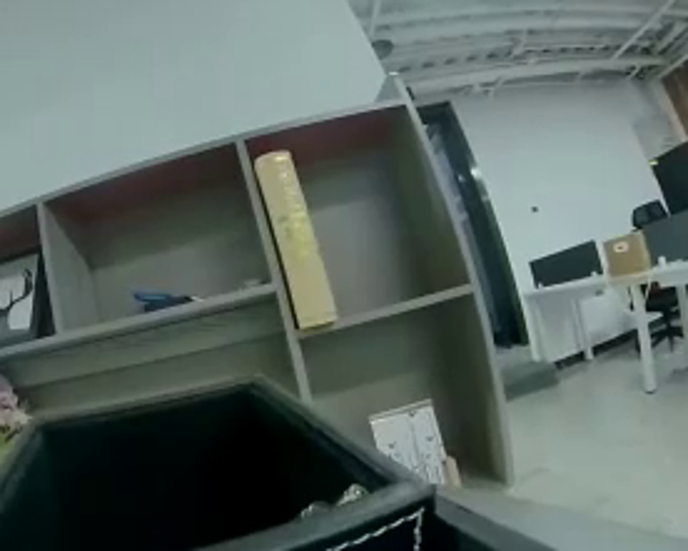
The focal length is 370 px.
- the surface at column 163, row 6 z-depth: 66 cm.
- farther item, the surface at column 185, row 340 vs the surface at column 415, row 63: The surface at column 415, row 63.
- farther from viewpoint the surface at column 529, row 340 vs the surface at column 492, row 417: The surface at column 529, row 340.
